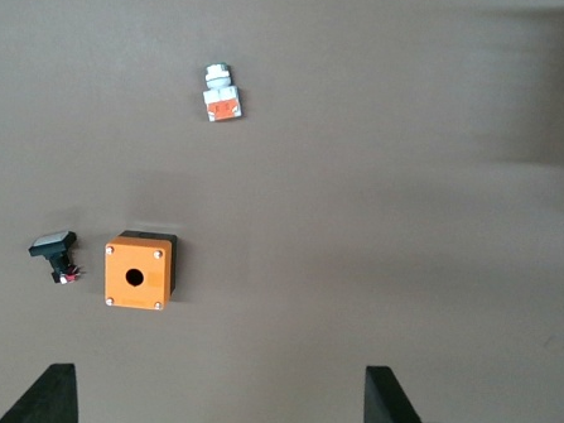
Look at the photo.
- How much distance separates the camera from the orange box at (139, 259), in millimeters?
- about 569 millimeters
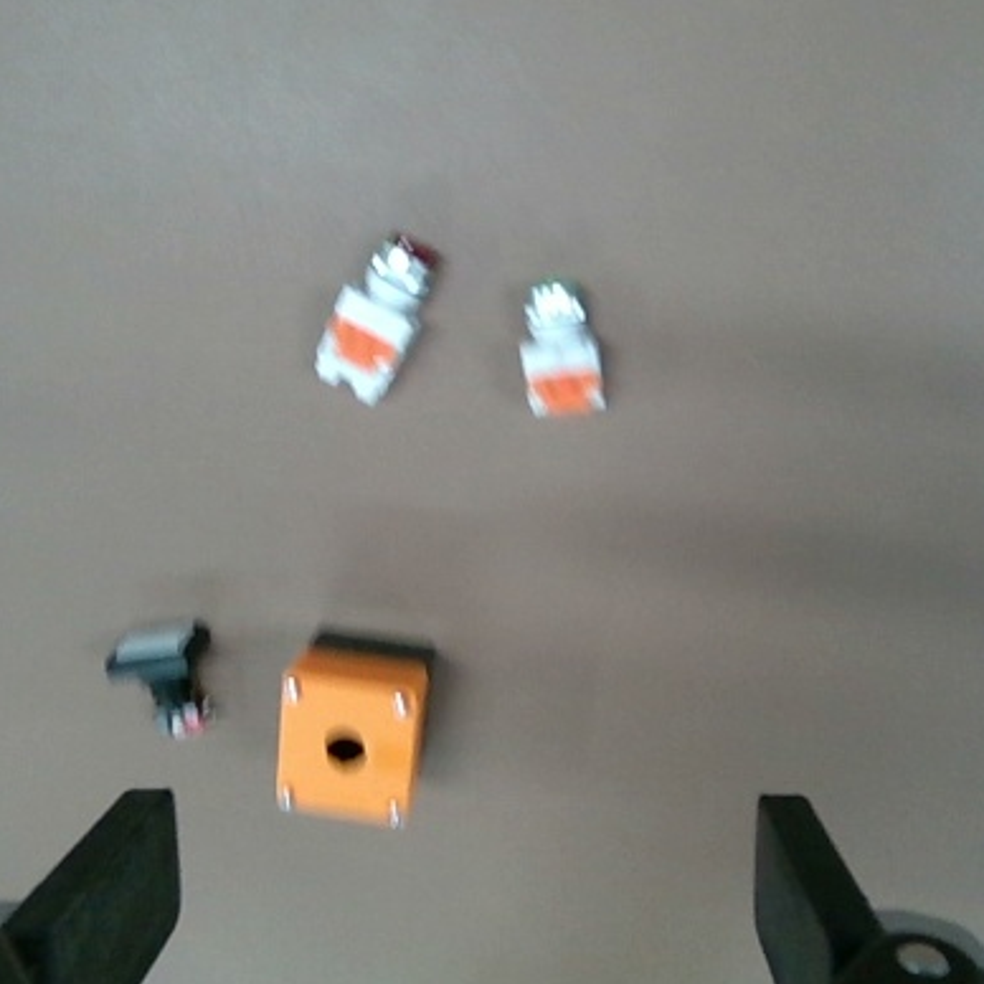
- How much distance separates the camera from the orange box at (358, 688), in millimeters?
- about 508 millimeters
